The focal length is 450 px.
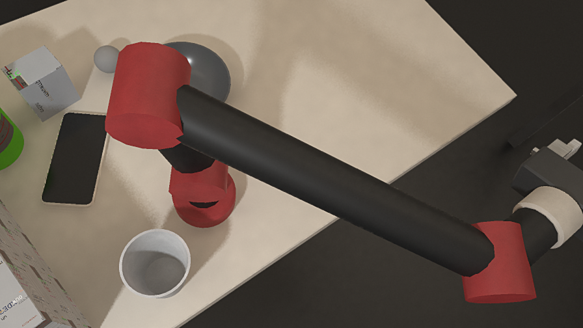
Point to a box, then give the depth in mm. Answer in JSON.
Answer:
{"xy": [42, 82], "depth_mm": 621}

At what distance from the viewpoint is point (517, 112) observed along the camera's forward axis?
178.8 centimetres

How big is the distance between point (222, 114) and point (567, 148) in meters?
0.42

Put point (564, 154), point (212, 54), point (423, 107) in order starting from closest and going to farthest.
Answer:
point (564, 154) < point (212, 54) < point (423, 107)

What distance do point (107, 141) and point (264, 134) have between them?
1.189ft

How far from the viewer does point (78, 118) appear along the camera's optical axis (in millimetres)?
680

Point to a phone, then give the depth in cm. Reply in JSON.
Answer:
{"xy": [76, 161], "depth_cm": 65.2}

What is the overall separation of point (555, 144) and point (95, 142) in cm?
61.8

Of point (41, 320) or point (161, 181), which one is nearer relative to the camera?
point (41, 320)

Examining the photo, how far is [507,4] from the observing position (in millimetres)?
2030

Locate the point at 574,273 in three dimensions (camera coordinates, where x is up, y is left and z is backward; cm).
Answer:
(-36.9, -95.8, -153.7)

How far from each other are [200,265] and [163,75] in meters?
0.31

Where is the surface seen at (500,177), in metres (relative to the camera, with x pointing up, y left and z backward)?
(-0.051, -0.759, -1.654)

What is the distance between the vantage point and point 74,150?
0.66 metres

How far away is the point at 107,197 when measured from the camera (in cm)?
64.4

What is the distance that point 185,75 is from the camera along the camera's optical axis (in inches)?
16.28

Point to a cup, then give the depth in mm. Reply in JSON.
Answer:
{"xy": [155, 264], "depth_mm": 610}

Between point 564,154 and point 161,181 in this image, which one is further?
point 161,181

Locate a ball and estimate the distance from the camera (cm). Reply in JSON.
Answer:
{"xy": [106, 58], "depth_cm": 69.2}

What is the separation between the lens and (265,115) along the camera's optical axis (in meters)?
0.73

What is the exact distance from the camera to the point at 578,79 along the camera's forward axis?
190.0cm
